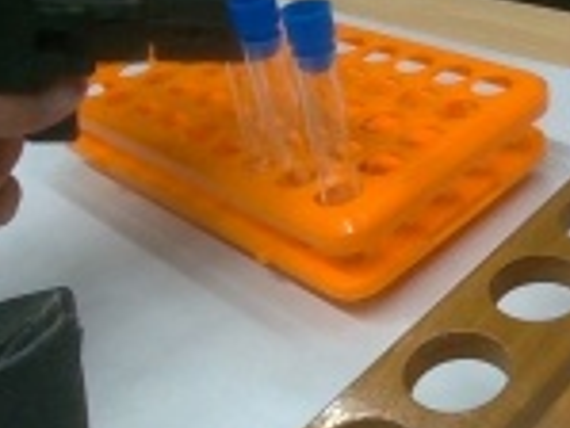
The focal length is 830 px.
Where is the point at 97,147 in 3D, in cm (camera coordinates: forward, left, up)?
(44.0, 9.2, 3.3)

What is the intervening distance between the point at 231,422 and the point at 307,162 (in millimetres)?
101

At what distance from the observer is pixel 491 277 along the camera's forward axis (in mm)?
191

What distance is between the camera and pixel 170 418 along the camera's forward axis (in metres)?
0.302

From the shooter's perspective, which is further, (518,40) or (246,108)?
(518,40)

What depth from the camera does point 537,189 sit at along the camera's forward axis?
1.168 feet

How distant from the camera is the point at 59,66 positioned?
0.272 meters

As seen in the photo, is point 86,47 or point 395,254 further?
point 395,254

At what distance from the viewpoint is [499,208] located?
351mm

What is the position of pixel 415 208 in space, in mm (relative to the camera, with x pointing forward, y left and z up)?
(302, -48, 2)

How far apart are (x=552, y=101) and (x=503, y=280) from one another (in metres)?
0.246

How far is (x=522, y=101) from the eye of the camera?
1.074 feet

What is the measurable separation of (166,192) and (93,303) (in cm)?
6.0

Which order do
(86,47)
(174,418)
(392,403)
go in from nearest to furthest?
(392,403)
(86,47)
(174,418)

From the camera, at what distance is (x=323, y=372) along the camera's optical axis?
0.985 ft

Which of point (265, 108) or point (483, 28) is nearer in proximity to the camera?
point (265, 108)

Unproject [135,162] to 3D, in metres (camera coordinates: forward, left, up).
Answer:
(0.413, 0.069, 0.024)

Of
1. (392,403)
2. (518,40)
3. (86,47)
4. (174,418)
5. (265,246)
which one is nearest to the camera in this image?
(392,403)

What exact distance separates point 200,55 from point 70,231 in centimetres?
15.8

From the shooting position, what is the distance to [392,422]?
0.537ft

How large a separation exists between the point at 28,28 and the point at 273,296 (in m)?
0.138

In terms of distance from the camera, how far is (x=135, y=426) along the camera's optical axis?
30.3 cm

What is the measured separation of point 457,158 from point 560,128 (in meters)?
0.107
